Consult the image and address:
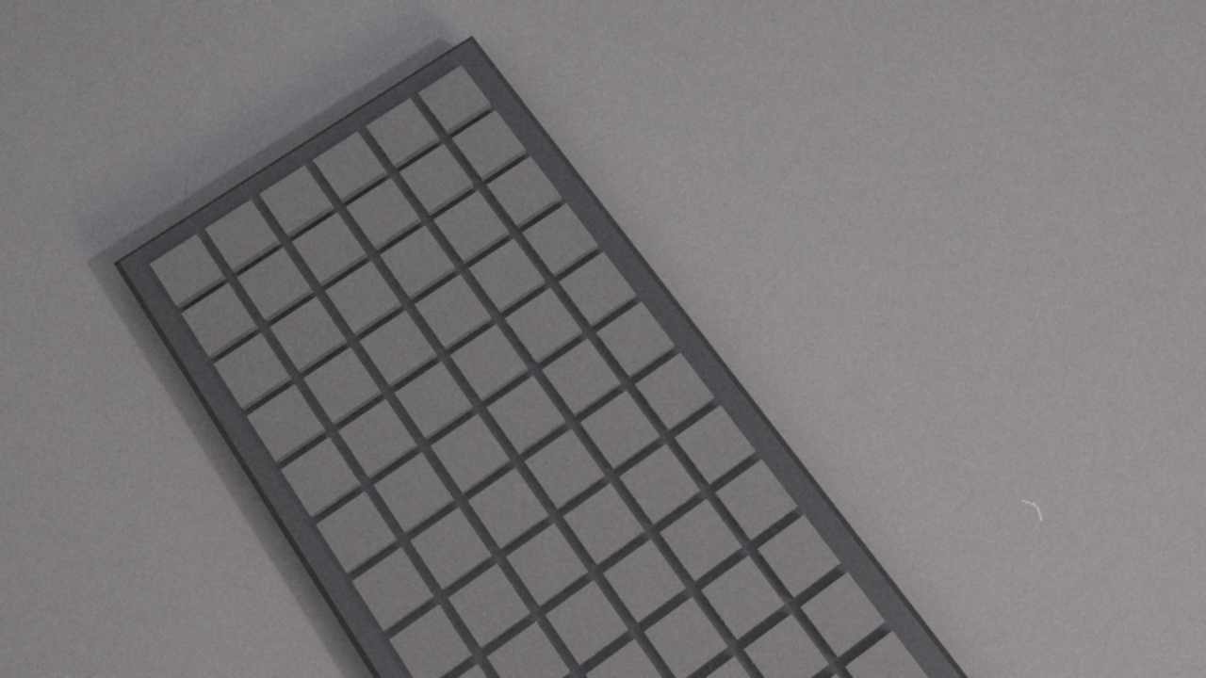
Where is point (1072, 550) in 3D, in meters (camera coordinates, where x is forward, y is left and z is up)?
(0.352, -0.133, -0.060)

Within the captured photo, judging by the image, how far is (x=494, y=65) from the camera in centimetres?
38.9

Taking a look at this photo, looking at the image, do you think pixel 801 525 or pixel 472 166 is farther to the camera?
pixel 472 166

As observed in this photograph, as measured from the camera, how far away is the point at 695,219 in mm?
385

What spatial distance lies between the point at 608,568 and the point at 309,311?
0.114 meters

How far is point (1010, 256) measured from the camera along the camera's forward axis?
0.378 m

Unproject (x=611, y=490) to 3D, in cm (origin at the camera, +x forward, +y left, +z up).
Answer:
(34.4, -0.2, -4.2)

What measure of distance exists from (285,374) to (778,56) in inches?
7.24

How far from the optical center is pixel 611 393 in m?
0.355

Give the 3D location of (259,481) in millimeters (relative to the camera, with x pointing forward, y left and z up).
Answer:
(352, 97, -40)

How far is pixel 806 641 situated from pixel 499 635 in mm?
82

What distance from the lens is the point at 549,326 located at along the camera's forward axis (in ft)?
1.177

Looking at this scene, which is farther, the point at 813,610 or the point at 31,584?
the point at 31,584

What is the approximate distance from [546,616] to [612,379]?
0.224 feet

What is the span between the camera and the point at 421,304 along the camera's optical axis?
362 millimetres

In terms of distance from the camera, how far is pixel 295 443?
0.351 metres

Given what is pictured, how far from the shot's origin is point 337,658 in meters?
0.350

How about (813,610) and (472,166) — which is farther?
(472,166)

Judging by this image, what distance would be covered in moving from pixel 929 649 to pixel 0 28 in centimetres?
35.2

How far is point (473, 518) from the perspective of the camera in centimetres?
34.6

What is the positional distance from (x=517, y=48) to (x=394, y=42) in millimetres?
41
